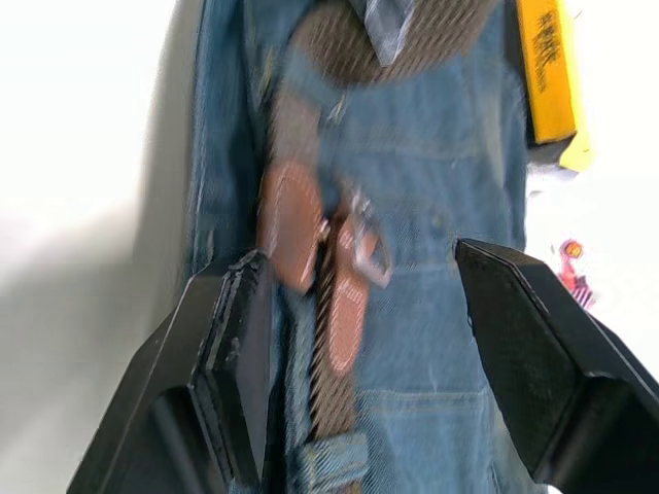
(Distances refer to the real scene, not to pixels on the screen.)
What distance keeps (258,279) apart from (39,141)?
64 mm

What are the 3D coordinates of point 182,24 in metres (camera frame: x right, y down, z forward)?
(-0.047, -0.070, 0.128)

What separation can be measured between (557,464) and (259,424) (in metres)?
0.051

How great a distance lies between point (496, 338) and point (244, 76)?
108 millimetres

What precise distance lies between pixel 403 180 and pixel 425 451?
0.150 metres

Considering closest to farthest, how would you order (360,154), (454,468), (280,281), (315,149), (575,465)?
(575,465) → (280,281) → (315,149) → (360,154) → (454,468)

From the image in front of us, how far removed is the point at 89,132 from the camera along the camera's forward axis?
10.3cm

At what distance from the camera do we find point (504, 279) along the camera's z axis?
0.077 m

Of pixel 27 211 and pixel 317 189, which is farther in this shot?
pixel 317 189

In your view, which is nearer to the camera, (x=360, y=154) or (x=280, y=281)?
(x=280, y=281)

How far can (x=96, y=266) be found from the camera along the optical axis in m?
0.099

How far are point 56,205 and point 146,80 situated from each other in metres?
0.045

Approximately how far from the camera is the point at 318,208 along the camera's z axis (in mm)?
129

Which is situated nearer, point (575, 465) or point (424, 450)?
point (575, 465)

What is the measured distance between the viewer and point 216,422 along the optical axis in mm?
62

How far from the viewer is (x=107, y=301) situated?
0.326 feet

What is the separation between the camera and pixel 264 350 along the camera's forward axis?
7.7 cm

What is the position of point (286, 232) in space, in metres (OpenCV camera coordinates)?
(-0.012, -0.003, 0.118)

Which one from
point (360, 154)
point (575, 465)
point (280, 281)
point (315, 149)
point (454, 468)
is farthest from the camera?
point (454, 468)

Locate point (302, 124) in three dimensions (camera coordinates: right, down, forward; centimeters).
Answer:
(-0.9, -4.0, 13.8)

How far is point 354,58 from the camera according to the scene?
145mm

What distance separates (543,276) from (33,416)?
0.108 meters

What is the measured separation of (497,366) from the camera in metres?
0.081
